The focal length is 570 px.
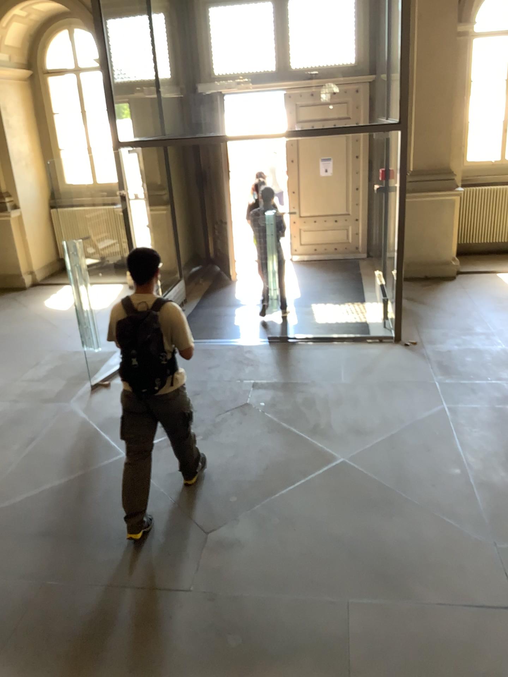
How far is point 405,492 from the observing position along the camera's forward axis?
13.0 feet

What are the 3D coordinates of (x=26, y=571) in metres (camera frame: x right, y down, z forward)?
(-1.39, 1.47, 3.47)

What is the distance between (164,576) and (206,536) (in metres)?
0.40

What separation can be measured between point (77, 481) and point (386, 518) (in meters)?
2.30

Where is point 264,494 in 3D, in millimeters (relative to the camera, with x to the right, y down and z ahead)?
(84, 1167, 4047)

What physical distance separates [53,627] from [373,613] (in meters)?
1.73

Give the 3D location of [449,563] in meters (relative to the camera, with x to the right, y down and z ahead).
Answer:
(1.15, 1.36, 3.32)

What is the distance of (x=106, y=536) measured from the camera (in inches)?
146

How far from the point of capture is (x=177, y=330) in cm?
349

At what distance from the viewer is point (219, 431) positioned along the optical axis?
4.98 metres

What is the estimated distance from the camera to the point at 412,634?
9.46 feet

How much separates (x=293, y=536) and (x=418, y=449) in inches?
53.4

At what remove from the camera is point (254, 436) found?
4.84 metres

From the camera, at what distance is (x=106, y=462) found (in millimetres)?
4574

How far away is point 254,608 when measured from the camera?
3107 millimetres

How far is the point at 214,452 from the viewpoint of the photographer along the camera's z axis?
15.2ft

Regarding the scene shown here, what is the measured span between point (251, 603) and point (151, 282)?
1944 mm
